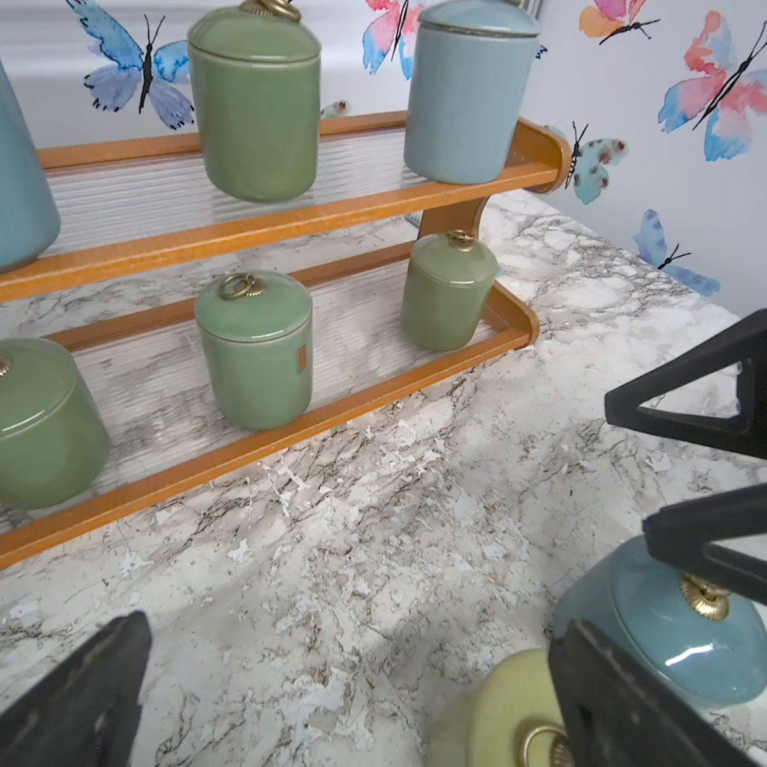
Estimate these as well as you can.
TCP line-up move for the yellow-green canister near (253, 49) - left 4.8 cm, up 13.5 cm
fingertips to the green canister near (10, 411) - 22.8 cm
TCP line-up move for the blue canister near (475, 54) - right 7.9 cm, up 14.1 cm
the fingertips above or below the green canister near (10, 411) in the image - below
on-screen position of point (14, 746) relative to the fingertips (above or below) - below
